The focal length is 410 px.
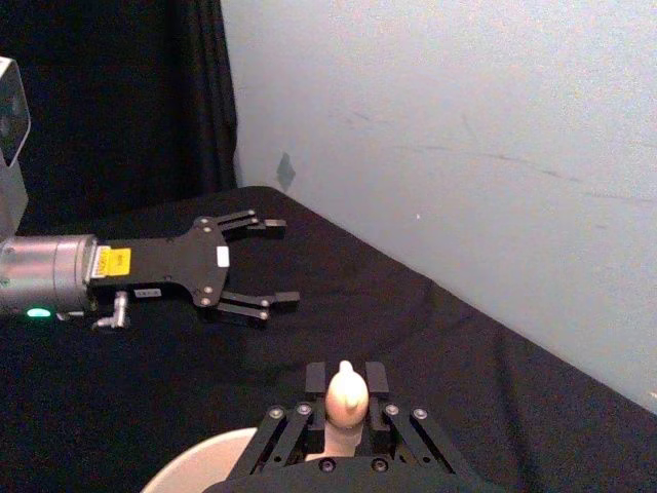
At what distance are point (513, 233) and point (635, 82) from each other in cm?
16.7

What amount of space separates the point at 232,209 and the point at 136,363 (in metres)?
0.39

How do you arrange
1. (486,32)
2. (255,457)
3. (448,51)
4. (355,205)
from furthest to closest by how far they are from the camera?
(355,205) > (448,51) > (486,32) > (255,457)

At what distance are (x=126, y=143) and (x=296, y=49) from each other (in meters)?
0.43

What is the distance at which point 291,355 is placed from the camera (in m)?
0.41

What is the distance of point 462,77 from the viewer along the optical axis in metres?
0.42

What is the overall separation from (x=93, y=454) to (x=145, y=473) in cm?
4.8

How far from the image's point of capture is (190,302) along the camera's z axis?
301 millimetres

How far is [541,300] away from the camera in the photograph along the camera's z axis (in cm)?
41.8

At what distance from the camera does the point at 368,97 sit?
0.54m

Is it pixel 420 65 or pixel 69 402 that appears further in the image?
pixel 420 65

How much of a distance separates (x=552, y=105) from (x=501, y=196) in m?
0.10

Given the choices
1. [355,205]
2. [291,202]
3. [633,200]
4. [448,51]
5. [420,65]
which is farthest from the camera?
[291,202]

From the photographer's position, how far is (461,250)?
0.49m

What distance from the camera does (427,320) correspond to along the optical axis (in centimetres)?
46.0

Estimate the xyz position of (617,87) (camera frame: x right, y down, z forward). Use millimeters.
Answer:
(228, -125, 314)

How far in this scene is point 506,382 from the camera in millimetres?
381

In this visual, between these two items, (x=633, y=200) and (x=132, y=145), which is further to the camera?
(x=132, y=145)

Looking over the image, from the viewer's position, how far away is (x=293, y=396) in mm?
368

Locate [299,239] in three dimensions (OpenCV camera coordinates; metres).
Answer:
(-0.042, -0.011, 0.634)

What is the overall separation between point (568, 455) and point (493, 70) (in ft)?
1.14

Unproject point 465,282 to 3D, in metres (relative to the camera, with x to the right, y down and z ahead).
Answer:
(0.171, 0.044, 0.495)
